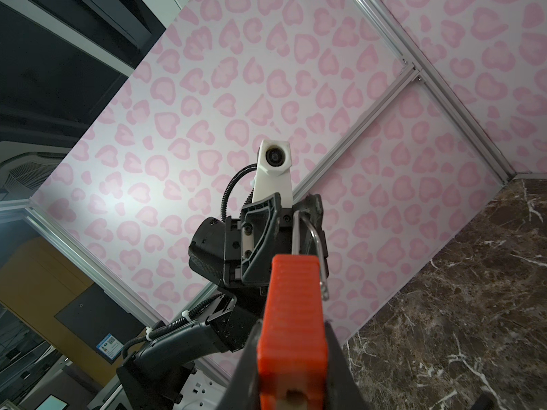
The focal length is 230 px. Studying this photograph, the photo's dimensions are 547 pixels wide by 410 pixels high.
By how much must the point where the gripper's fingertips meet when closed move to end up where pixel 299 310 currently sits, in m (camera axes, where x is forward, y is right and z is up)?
(-0.016, 0.003, 0.017)

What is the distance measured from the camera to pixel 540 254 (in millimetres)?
402

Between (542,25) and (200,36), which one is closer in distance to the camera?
(542,25)

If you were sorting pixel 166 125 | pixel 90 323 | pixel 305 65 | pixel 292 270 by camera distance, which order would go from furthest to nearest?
1. pixel 90 323
2. pixel 166 125
3. pixel 305 65
4. pixel 292 270

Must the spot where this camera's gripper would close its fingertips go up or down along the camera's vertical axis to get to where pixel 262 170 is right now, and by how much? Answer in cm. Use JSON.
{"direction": "up", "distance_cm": 8.6}

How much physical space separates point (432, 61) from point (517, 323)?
584mm

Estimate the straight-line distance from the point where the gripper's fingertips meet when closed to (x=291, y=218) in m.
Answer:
0.140

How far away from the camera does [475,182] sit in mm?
646

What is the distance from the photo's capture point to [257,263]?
189 millimetres

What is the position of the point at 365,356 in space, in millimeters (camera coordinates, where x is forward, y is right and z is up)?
(569, 236, -361)

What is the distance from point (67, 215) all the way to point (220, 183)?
0.455 m

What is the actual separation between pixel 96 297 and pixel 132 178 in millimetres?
406

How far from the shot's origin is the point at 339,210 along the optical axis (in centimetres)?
68.6

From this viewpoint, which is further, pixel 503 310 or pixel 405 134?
pixel 405 134

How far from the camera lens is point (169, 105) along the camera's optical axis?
2.210ft

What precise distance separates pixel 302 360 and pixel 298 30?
29.50 inches

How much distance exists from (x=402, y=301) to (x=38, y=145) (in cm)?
285.4

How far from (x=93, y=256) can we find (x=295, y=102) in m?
0.736

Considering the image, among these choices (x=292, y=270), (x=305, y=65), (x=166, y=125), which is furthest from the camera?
(x=166, y=125)

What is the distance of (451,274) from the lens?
52.8 cm

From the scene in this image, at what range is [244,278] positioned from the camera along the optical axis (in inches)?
7.76

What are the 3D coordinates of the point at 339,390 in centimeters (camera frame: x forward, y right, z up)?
(6.0, 1.8, -4.6)

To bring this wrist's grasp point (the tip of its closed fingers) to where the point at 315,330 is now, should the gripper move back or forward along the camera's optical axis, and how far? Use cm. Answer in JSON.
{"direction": "back", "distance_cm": 2.2}

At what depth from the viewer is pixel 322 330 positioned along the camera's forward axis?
0.238 ft

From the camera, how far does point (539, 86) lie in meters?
0.417

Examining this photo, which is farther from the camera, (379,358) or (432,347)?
(379,358)

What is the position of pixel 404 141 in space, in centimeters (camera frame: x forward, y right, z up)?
(64.7, 38.4, 17.3)
